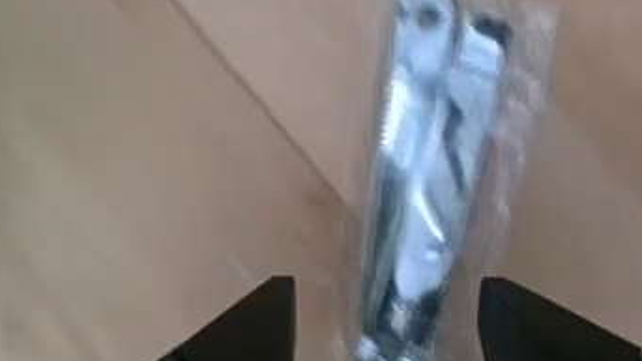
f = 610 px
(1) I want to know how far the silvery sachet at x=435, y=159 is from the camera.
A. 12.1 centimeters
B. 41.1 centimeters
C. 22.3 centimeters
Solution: A
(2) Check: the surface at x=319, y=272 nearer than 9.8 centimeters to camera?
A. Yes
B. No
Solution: B
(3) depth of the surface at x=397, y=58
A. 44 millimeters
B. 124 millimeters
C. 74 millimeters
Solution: B
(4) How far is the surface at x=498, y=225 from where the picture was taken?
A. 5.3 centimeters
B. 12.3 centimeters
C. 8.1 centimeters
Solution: B
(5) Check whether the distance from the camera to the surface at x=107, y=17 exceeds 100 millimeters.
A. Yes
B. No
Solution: A
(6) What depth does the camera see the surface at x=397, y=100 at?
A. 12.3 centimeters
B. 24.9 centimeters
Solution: A
